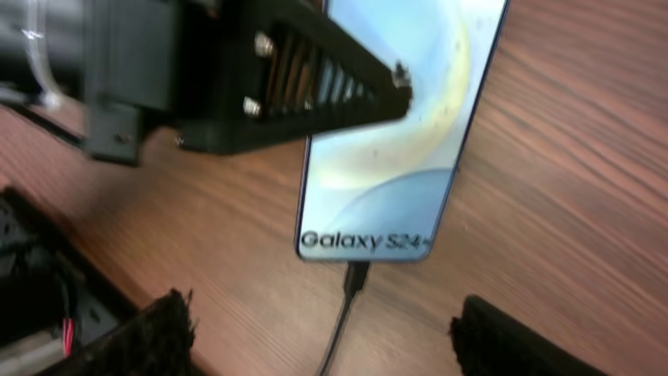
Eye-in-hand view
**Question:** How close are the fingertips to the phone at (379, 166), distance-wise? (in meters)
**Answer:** 0.080m

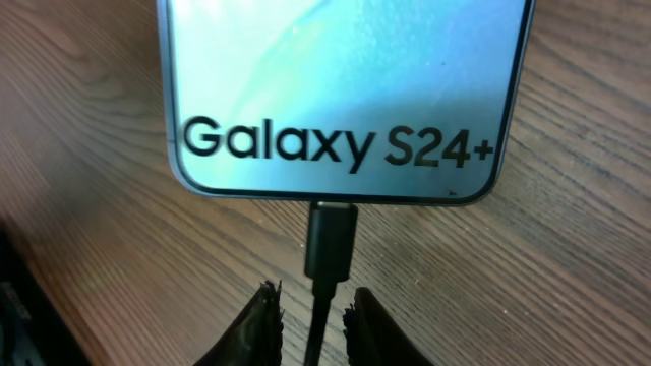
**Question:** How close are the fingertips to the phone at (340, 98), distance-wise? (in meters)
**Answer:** 0.062m

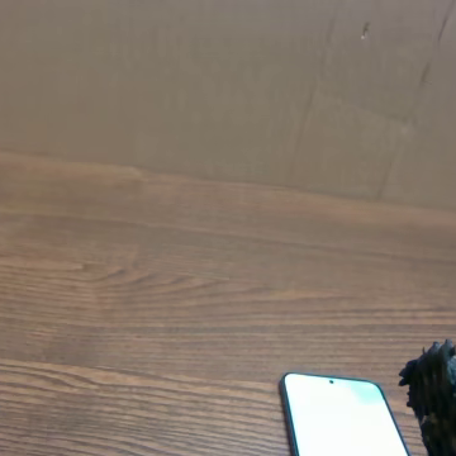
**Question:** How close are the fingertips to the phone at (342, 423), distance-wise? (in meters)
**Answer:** 0.239m

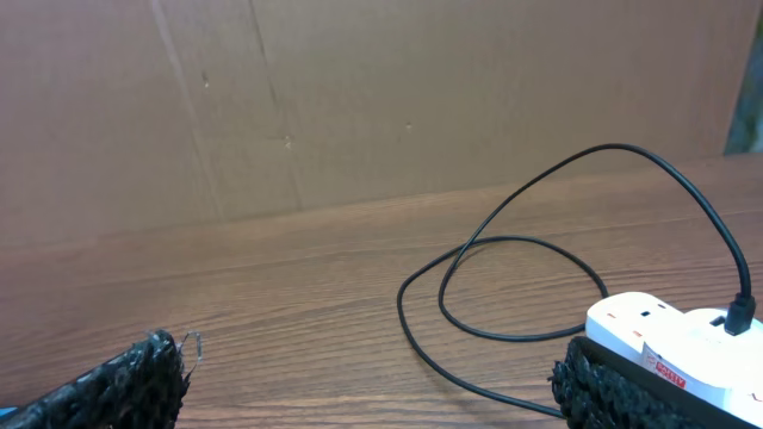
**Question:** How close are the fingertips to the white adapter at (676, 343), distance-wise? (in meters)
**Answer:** 0.245m

